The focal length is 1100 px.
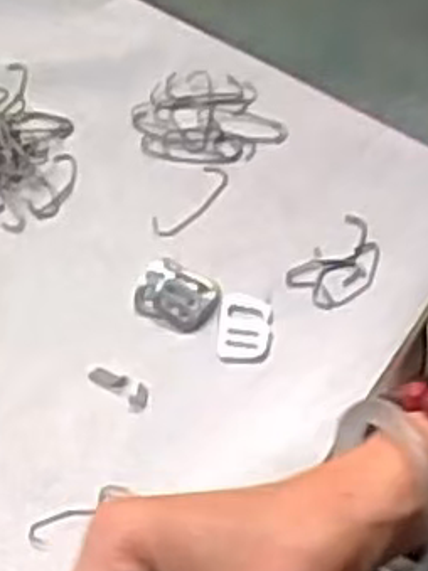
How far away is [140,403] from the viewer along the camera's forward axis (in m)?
0.516

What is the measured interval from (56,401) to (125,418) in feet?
0.111

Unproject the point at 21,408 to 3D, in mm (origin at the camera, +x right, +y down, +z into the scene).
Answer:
(-91, 58, 517)

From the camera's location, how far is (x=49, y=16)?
63.7 centimetres

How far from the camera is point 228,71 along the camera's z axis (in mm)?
612

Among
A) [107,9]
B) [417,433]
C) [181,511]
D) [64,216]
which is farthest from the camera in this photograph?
[107,9]

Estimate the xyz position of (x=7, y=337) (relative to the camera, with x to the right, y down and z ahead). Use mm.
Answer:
(-100, 26, 537)

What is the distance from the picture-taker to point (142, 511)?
0.998 feet

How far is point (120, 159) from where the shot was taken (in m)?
0.587

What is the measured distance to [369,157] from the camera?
23.27 inches

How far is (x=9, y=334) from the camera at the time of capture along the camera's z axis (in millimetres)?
538

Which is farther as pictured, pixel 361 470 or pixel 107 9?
pixel 107 9

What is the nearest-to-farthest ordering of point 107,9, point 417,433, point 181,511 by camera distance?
point 181,511 → point 417,433 → point 107,9

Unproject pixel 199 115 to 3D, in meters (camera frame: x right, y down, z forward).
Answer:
(-0.007, -0.090, 0.600)

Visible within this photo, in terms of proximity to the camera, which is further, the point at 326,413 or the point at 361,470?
the point at 326,413

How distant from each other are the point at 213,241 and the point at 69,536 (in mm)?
166

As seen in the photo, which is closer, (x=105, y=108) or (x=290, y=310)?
(x=290, y=310)

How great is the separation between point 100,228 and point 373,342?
0.491 ft

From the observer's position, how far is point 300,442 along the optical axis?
50.9cm

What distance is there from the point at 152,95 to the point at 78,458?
0.210 m

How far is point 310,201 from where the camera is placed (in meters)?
0.578

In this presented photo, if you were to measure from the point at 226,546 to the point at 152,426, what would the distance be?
0.702ft

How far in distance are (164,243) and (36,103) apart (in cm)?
10.8
